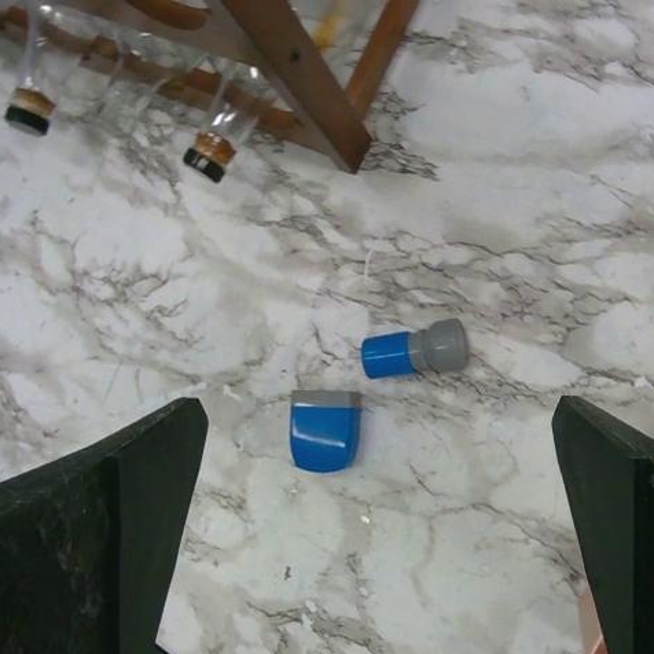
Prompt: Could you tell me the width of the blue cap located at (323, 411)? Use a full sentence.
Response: To grasp the blue cap located at (323, 411), the gripper must open about 44 millimeters.

